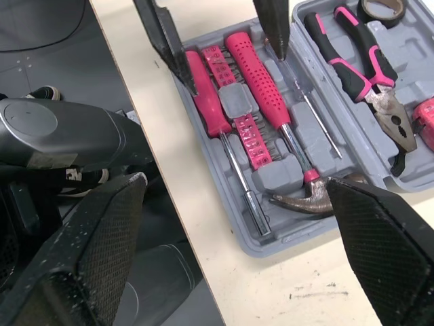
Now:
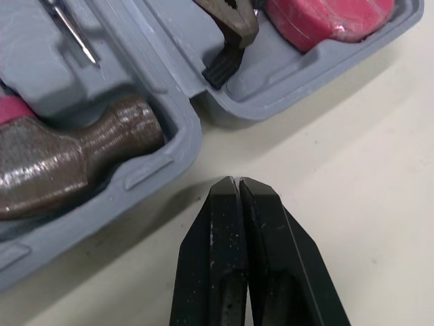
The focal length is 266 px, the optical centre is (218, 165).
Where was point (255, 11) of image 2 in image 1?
[414, 134]
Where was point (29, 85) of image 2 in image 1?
[321, 166]
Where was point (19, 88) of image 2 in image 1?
[317, 167]
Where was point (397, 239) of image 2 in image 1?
out of view
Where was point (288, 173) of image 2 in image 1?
[423, 218]
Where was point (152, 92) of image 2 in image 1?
[367, 174]
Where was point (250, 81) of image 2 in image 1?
[407, 170]
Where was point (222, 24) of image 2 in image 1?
[398, 144]
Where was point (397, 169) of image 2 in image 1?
out of view
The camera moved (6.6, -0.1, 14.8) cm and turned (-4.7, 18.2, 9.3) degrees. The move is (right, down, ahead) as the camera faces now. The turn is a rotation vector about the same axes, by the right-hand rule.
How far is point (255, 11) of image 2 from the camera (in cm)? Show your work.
Match in image 1: (414, 134)
Lens distortion: small
With the camera's turn undone = (414, 134) rotated by (4.7, -18.2, -9.3) degrees = (300, 97)
Parallax in y = 97 − 11 = 86 px
Pixels from centre = 97 − 165 = -68 px
Depth = (focal length × move down − pixels from centre × move ahead) / parallax = (266 × (-0.1) − (-68) × 14.8) / 86 = (-26.6 − (-1006.4)) / 86 = 979.8 / 86 = 11.4 cm
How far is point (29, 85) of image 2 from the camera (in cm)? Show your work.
Match in image 1: (321, 166)
Lens distortion: small
With the camera's turn undone = (321, 166) rotated by (4.7, -18.2, -9.3) degrees = (230, 136)
Parallax in x = 230 − 29 = 201 px
Pixels from centre = 230 − 218 = 12 px
Depth = (focal length × move right − pixels from centre × move ahead) / parallax = (266 × 6.6 − 12 × 14.8) / 201 = (1755.6 − 177.6) / 201 = 1578 / 201 = 7.9 cm
